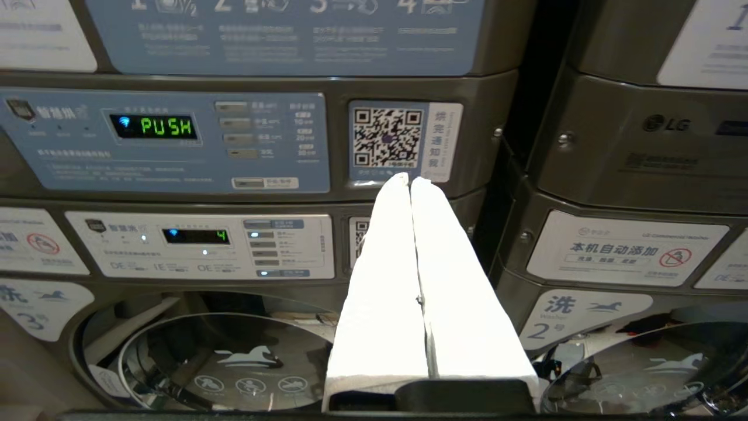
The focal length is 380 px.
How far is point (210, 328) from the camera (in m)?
0.580
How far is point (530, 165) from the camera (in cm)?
42.2
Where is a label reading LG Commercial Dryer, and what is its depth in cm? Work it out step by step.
Pixel: (598, 250)
Edges: (537, 243), (703, 258)
Size in pixels = √((703 − 537)² + (258 − 243)²) = 167 px
True size ≈ 19.5 cm
Distance from the camera = focal length × true size ÷ size in pixels = 380 × 19.5 ÷ 167 = 44.4 cm
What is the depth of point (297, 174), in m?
0.367
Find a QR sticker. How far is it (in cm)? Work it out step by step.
Pixel: (388, 127)
Edges: (354, 137), (421, 138)
Size in pixels = √((421 − 354)² + (138 − 137)²) = 67 px
True size ≈ 6.2 cm
Distance from the camera = focal length × true size ÷ size in pixels = 380 × 6.2 ÷ 67 = 35.2 cm
